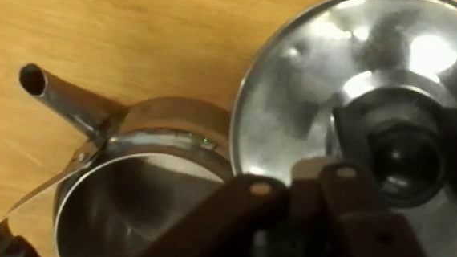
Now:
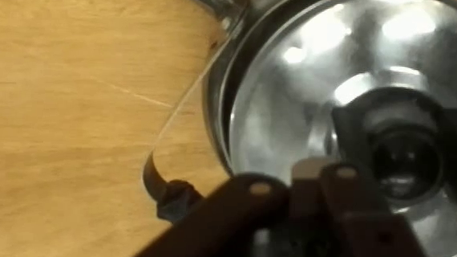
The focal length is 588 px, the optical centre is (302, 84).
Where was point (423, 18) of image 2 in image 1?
moved
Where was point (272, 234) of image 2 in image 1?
on the gripper
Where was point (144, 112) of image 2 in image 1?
[23, 164]
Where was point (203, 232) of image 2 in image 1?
on the gripper
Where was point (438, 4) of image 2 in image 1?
moved
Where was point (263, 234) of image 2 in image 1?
on the gripper
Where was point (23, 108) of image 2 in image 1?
out of view
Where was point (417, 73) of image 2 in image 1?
moved
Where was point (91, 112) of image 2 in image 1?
out of view
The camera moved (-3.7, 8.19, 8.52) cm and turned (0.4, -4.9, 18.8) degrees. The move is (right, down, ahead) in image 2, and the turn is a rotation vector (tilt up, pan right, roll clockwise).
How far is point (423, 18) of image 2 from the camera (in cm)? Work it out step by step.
Match in image 1: it moved, so can't triangulate
Depth ~ 16.4 cm
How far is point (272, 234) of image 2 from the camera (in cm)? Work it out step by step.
Match in image 1: it moves with the camera, so can't triangulate
Depth ~ 11.4 cm
